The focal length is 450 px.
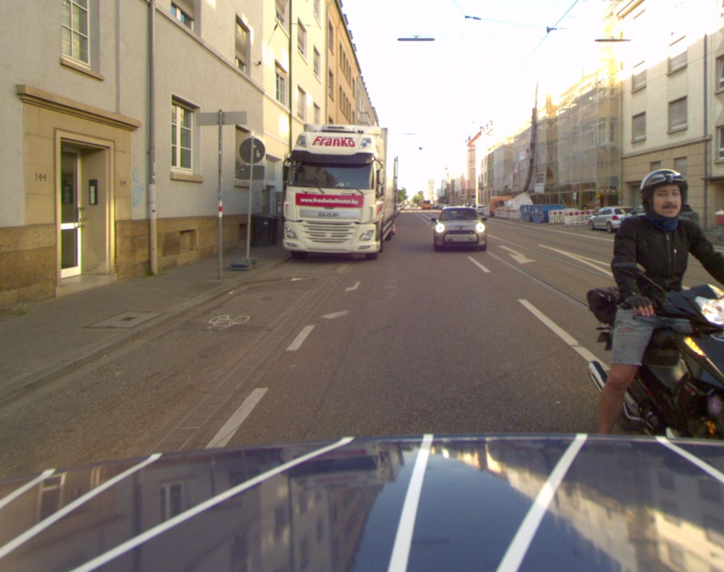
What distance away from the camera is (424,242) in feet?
62.2

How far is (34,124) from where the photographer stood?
22.5ft

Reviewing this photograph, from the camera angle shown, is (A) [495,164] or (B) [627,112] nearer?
(B) [627,112]

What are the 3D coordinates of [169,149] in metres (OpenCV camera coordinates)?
(-4.14, -3.06, 10.40)

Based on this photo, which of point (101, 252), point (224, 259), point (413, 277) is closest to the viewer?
point (101, 252)

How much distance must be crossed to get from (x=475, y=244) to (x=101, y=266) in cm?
959

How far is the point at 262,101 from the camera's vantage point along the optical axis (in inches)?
633

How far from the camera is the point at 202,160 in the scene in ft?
39.0

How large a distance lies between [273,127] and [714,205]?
20.5m

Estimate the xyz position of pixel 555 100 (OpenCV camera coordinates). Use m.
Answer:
(17.89, -16.78, 37.38)

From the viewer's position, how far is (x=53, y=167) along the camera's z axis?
725cm

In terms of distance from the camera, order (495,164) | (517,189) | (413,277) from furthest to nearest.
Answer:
(495,164), (517,189), (413,277)

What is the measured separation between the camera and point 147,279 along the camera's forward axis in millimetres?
9816

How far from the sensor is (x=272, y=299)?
27.6 ft

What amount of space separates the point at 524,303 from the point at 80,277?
756 cm

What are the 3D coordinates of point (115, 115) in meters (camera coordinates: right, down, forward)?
(-4.35, -3.11, 8.53)

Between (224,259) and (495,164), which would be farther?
(495,164)

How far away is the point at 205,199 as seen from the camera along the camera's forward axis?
483 inches

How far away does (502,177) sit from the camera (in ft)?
192

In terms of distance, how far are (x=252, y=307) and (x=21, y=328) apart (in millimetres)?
2786

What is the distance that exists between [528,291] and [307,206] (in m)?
5.96

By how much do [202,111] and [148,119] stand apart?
8.80 feet

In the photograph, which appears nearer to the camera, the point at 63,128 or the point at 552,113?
the point at 63,128
